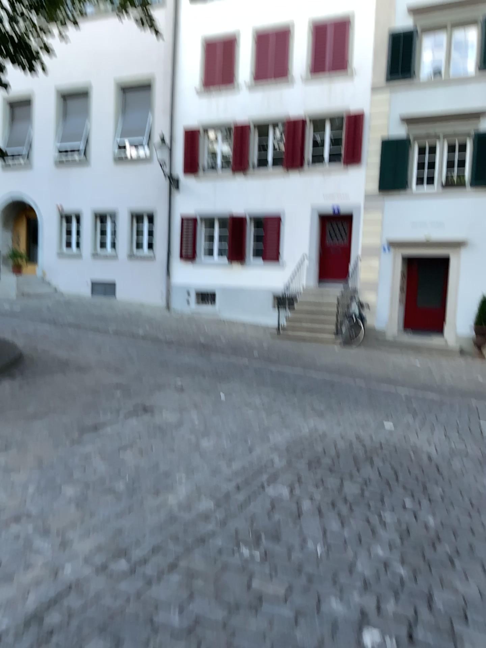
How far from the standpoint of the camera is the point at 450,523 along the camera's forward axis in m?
3.38

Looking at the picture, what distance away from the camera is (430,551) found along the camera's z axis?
2975mm

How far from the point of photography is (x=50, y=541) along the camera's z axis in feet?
8.64

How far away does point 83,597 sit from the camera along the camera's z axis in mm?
2203

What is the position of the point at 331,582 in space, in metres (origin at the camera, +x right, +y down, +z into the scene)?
(0.42, 1.25, 2.54)

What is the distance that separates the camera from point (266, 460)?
427 cm

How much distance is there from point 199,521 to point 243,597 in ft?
2.48

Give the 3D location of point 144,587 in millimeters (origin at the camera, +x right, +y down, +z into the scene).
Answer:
(-419, 1159, 2314)

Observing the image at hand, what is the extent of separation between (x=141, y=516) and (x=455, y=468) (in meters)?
2.83

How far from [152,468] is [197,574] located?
142 cm

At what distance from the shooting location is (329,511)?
3395mm

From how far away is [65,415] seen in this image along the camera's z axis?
477 cm

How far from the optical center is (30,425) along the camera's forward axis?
4.40 m

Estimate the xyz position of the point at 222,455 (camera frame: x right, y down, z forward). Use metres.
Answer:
(-0.15, 1.10, 4.28)

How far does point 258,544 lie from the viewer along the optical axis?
9.31 feet

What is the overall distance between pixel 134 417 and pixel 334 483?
1.98 metres
